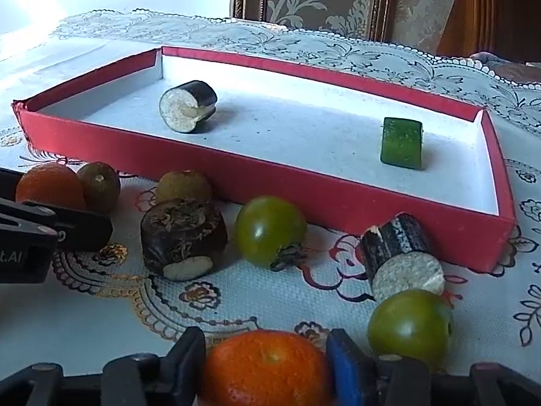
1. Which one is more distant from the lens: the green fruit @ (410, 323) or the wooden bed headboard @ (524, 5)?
The wooden bed headboard.
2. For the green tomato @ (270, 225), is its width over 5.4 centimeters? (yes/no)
No.
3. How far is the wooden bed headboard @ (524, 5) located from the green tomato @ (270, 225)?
~135.2 centimeters.
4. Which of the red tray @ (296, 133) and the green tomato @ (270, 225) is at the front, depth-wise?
The green tomato.
